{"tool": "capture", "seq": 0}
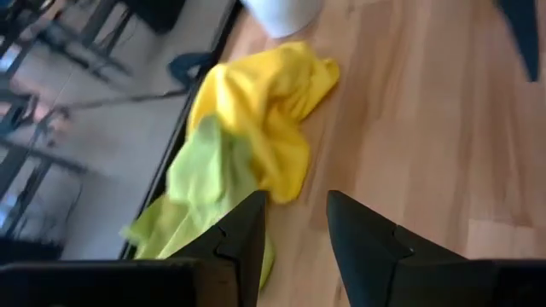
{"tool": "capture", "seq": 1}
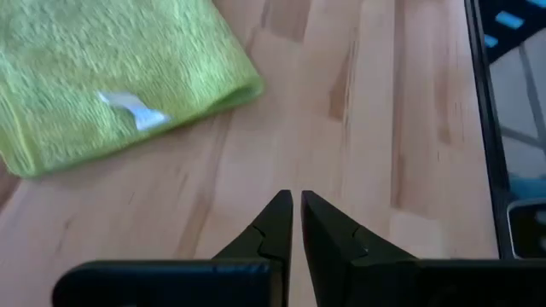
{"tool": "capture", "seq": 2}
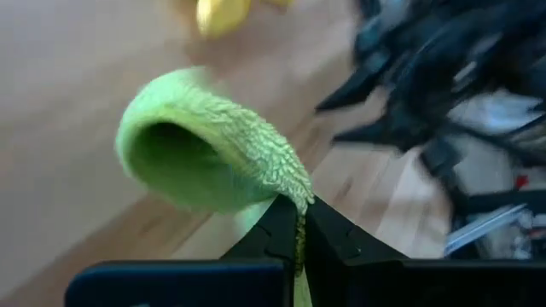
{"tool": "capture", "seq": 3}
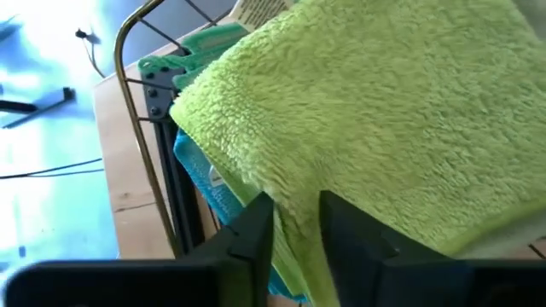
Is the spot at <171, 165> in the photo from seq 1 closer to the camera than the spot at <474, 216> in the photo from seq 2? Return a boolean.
True

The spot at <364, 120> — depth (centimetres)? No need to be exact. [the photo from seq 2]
39 cm

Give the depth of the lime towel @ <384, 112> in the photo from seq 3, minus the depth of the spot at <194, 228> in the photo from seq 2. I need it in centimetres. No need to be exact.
-7 cm

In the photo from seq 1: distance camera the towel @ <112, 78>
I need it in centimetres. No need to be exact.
18 cm

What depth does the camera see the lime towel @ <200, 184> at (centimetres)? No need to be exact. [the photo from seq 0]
29 cm

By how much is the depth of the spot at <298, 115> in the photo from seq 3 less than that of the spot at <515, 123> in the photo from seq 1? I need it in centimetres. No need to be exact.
15 cm

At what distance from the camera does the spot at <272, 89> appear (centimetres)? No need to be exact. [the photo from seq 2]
28 cm

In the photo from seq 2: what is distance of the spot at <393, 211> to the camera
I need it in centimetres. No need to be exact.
39 cm

